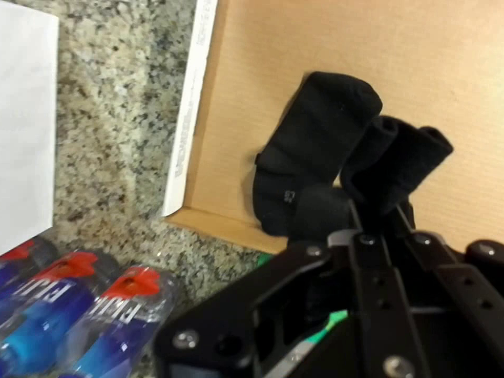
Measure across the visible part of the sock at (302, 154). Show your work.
True size ≈ 17.4 cm
Endpoints: (259, 220), (354, 78)
Size in the image = √((354 − 259)² + (220 − 78)²) = 171 px
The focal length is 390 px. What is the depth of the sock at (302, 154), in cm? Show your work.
Depth = focal length × true size ÷ size in the image = 390 × 17.4 ÷ 171 = 39.7 cm
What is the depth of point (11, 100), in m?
0.348
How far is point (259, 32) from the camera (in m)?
0.369
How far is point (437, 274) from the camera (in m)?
0.105
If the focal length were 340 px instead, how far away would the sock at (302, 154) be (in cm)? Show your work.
Depth = focal length × true size ÷ size in the image = 340 × 17.4 ÷ 171 = 34.6 cm
